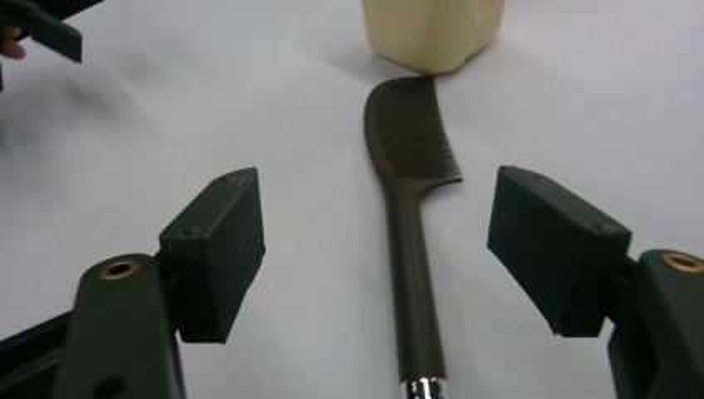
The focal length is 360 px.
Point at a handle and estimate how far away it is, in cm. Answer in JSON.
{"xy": [420, 361], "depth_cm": 14.0}
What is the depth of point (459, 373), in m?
0.151
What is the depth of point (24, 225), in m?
0.254
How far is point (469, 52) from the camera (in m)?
0.256
